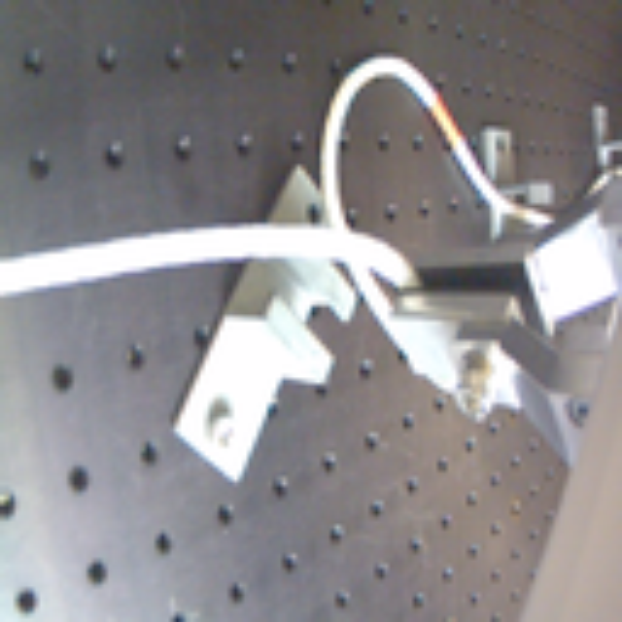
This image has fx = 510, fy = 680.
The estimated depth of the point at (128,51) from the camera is 6 inches.
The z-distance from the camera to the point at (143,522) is 6 inches.
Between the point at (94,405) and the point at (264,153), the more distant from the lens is the point at (264,153).
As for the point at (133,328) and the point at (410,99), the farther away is the point at (410,99).
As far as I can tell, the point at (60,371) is 6 inches from the camera.
